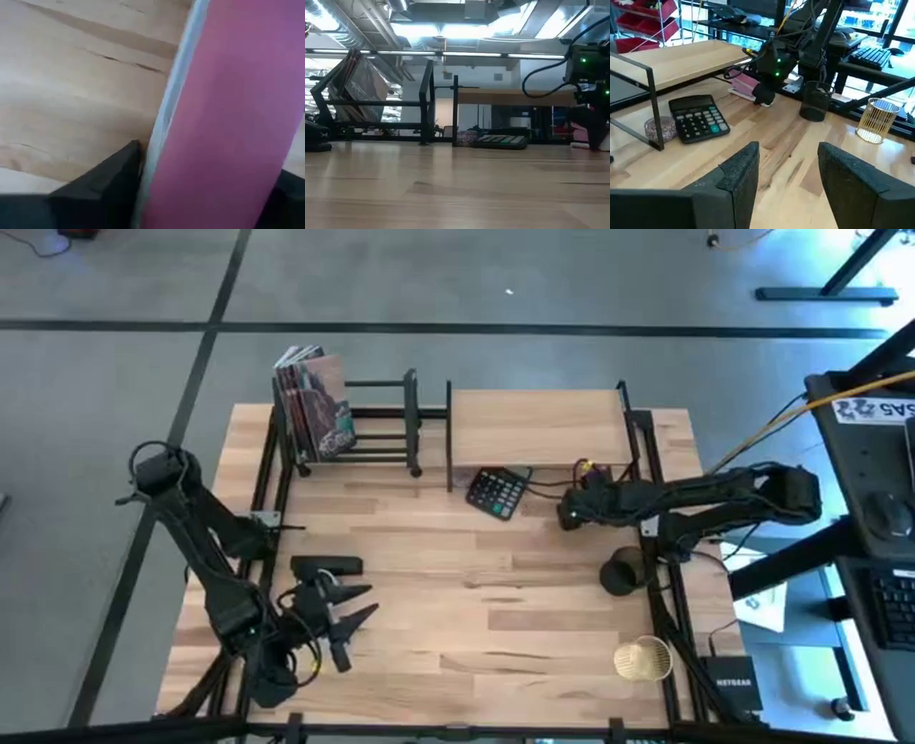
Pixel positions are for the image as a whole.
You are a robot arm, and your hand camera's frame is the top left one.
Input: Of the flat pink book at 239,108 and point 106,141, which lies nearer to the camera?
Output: flat pink book at 239,108
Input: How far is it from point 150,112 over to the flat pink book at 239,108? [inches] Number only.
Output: 2.2
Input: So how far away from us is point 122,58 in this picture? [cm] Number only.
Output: 10.7
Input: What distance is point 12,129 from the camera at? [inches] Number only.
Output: 3.9
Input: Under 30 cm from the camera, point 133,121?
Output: Yes.
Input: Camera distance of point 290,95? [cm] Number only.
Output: 5.6
